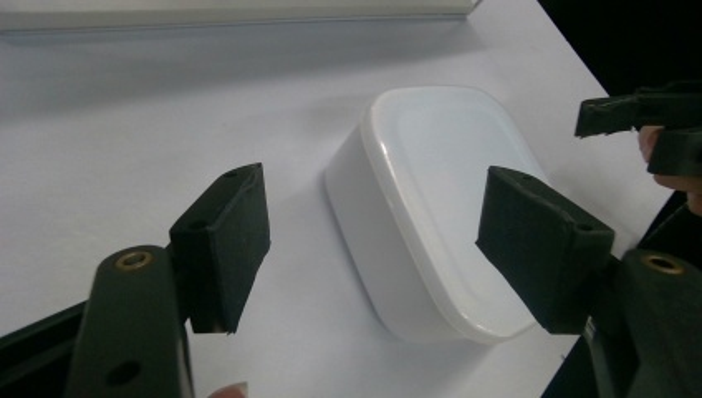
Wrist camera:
Question: How far does point (40,216) lie from the point of view of this shot in inches?
Answer: 5.4

Question: how far away is point (593,294) from the camera in this shot
Answer in inches.
Answer: 3.0

Question: Which is closest to the camera between point (365,120) and point (216,141)?
Answer: point (365,120)

Question: farther from camera: point (399,135) or point (553,291)?
Answer: point (399,135)

Question: Give the depth of point (558,262) relative to the camera. Answer in inches.
Answer: 3.0

